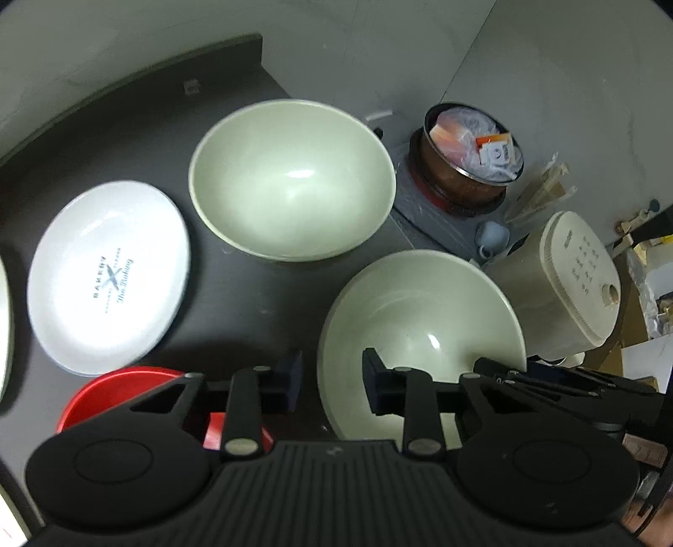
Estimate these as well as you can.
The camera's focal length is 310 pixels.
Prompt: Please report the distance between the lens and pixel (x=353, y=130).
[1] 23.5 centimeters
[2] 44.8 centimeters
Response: [1]

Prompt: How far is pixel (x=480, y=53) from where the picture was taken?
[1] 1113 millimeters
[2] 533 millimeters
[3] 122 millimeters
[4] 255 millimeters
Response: [2]

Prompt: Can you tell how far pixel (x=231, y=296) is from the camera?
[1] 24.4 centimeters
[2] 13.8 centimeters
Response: [1]

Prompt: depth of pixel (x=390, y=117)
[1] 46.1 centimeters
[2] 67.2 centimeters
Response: [2]

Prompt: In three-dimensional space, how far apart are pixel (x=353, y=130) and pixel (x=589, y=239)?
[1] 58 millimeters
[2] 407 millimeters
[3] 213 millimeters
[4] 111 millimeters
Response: [2]

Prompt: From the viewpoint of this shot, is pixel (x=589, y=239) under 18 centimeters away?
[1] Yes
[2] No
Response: [2]

